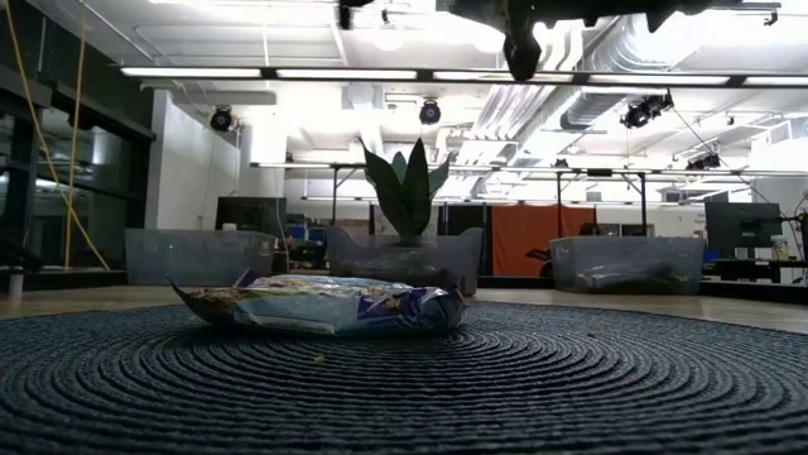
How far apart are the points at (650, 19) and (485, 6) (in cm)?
16.8
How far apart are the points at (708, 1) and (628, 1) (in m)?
0.088
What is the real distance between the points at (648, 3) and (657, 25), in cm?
2.4
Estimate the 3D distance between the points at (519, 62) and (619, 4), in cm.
10.4
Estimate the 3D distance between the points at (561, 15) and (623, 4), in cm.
5.9
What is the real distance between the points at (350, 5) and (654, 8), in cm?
36.5
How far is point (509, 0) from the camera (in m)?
0.389
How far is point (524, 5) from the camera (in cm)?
42.0
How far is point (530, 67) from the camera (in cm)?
46.1
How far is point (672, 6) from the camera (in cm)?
38.9
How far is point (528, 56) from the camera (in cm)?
44.7
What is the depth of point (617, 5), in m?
0.401
